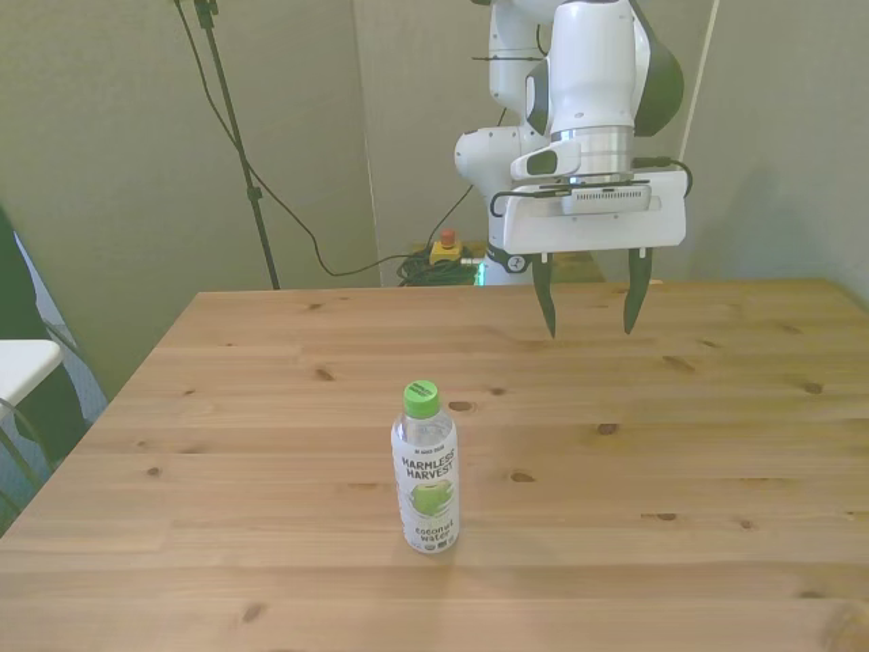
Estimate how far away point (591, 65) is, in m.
0.518
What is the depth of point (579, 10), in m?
0.517
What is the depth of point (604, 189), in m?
0.555
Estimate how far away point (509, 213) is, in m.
0.572
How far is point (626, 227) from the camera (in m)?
0.575
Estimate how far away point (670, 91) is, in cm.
59.6
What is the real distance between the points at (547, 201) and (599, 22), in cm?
17.3
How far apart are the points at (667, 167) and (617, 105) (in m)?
0.095
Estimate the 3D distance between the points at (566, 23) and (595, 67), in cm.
5.4
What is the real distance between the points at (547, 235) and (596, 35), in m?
0.196
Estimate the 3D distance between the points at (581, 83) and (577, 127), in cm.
4.0
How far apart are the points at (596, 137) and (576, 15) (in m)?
0.118
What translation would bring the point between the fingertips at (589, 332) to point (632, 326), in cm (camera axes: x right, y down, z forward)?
4.4, -0.6, -1.5
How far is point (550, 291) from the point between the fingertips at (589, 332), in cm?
7.1
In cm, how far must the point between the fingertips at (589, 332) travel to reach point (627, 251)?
10.0
